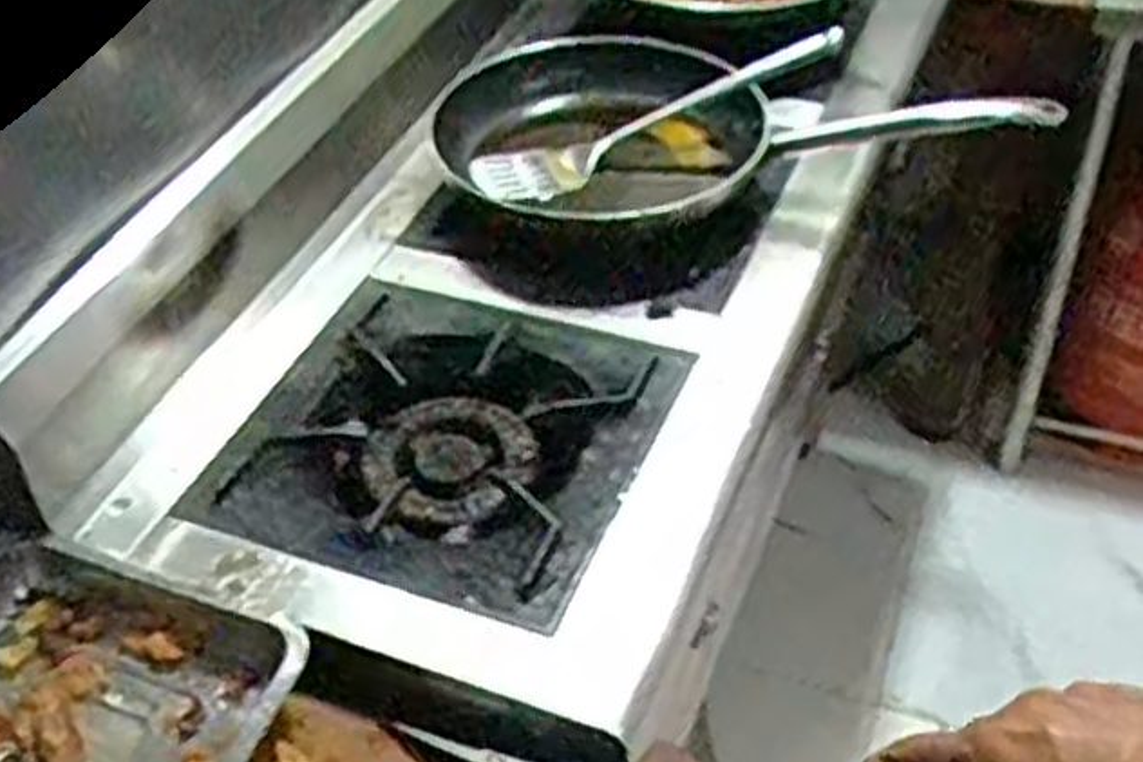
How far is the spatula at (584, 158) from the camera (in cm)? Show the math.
Edge pixels: (469, 182), (842, 45)
True span: about 37.1 cm
Span in pixels = sqrt((842 - 469)^2 + (182 - 45)^2) = 397 px
Focal length: about 1300 px
Depth = focal length * true span / span in pixels = 1300 * 37.1 / 397 = 121.5 cm
